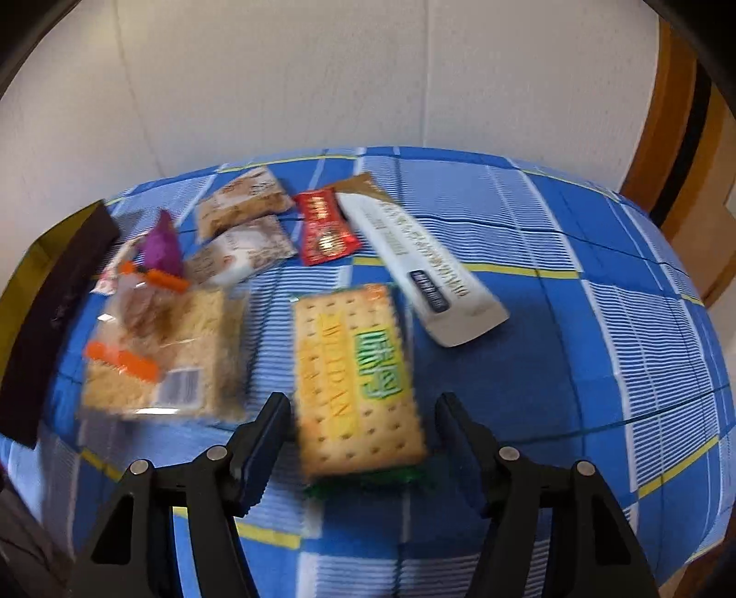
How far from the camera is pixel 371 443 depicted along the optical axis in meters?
0.097

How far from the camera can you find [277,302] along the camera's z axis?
6.23 inches

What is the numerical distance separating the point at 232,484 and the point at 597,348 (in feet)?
0.640

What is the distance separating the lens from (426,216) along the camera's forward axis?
7.76 inches

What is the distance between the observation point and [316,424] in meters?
0.102

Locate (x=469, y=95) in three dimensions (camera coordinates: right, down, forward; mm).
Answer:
(127, -268, 239)

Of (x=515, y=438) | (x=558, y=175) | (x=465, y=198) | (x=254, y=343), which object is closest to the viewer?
(x=515, y=438)

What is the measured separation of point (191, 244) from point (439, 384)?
0.215 metres

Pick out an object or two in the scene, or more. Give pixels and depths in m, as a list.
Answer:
- cracker bag (161,349): 0.110 m
- yellow biscuit pack (354,377): 0.113 m
- long white pack (423,267): 0.157 m
- red sachet (324,227): 0.175 m

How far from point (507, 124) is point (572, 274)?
240 mm

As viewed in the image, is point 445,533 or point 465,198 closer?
point 445,533

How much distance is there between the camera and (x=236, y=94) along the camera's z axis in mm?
237

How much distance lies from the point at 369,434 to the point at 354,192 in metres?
0.174

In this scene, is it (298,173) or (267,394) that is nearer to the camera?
(267,394)

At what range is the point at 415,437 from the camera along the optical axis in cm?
9.8

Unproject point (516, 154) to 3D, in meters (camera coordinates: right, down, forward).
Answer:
(0.210, -0.228, 0.294)

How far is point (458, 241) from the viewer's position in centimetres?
18.2

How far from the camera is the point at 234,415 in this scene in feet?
0.375
